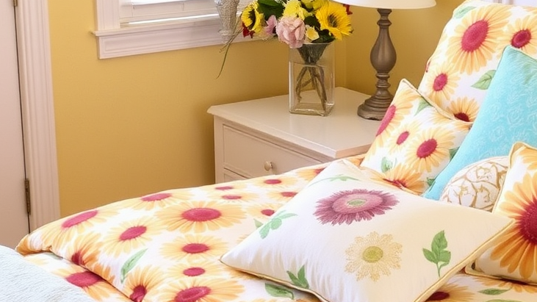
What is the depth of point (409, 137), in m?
2.48
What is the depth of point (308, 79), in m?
3.46
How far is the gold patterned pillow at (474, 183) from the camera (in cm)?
212.9
